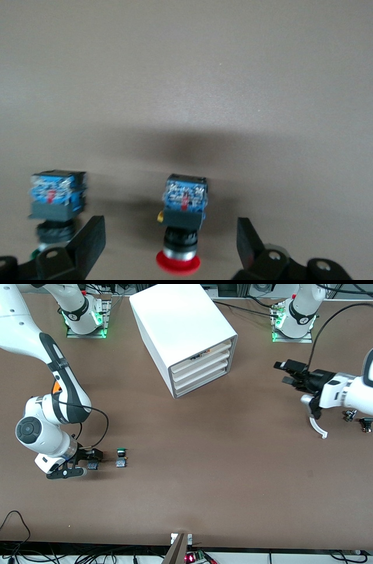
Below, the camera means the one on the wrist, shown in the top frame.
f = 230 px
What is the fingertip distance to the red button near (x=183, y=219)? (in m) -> Close to 0.023 m.
